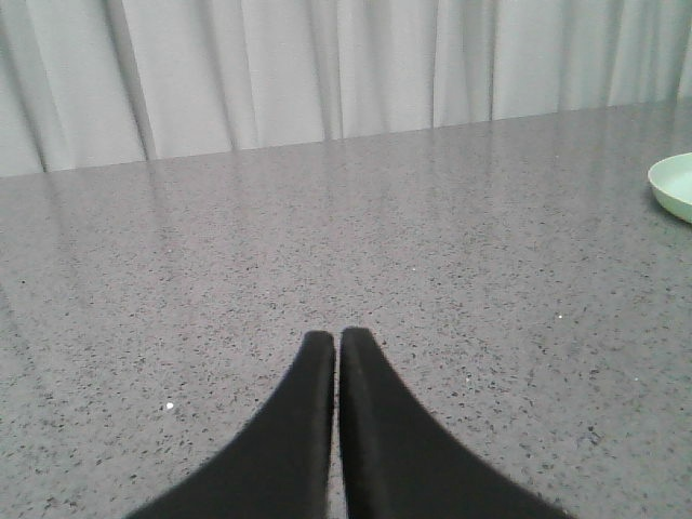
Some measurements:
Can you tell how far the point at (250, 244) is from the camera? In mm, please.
440 millimetres
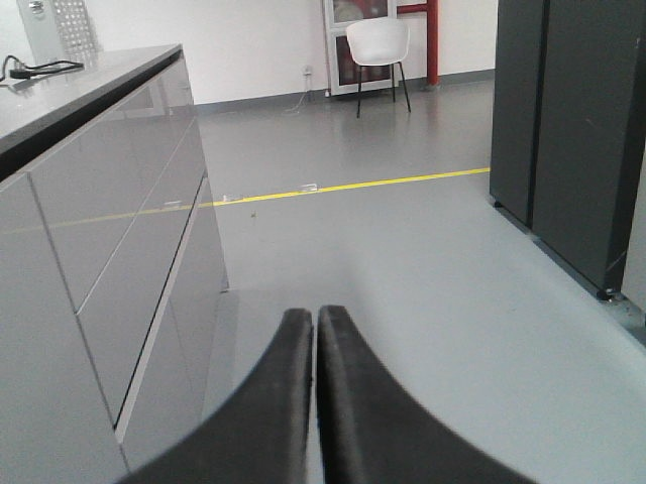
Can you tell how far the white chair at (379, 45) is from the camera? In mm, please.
4249 millimetres
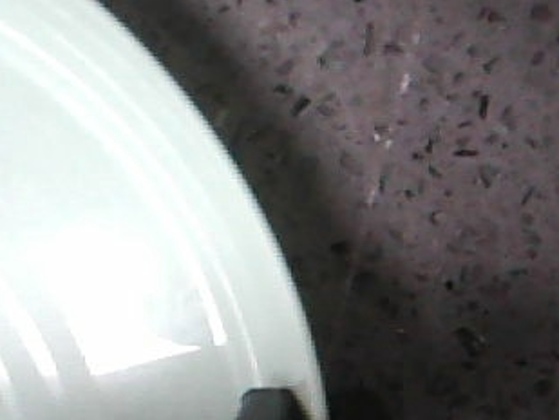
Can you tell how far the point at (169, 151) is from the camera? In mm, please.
118 millimetres
